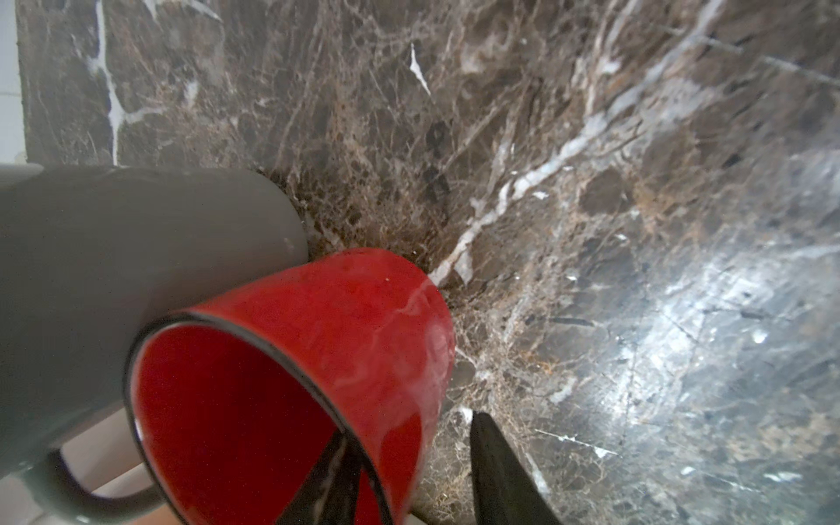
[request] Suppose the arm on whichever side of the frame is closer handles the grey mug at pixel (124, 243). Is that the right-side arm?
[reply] No.
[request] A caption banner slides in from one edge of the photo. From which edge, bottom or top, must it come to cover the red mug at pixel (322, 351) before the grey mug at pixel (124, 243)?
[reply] Bottom.
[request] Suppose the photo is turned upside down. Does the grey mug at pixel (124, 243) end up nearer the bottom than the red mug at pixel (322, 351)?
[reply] Yes.
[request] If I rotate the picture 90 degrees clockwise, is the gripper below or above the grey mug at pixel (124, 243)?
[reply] Below.
